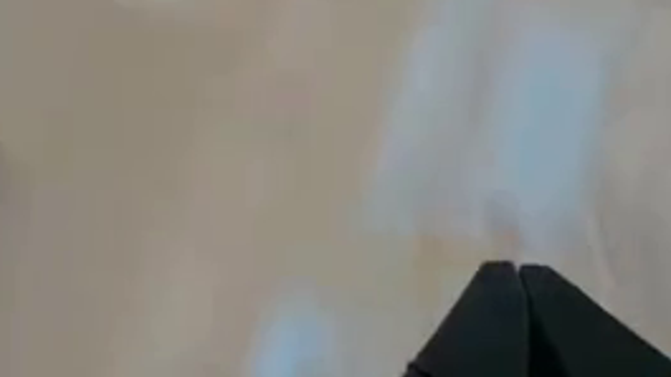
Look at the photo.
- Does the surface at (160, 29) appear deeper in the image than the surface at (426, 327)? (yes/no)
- yes
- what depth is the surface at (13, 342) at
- 17.2 centimeters
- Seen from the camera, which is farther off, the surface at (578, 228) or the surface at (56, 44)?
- the surface at (56, 44)
